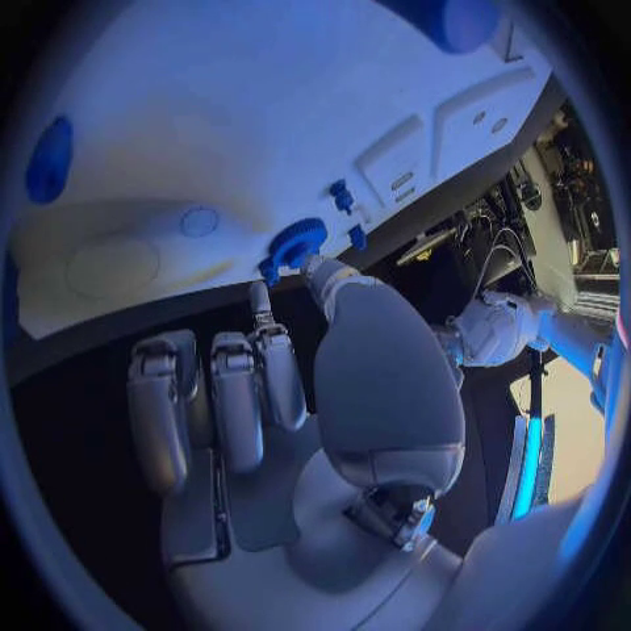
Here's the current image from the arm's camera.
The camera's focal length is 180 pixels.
**How far away does pixel x=295, y=175 sit from the point where this was shot?**
96mm

**More than 140mm between the camera and pixel x=276, y=150? Write 1 for yes and 0 for no.**
0

**Tell me the distance from the camera to pixel x=259, y=238.**
142mm

**Please verify whether the lens is less than 310mm from pixel x=452, y=168. Write 1 for yes and 0 for no.**
1

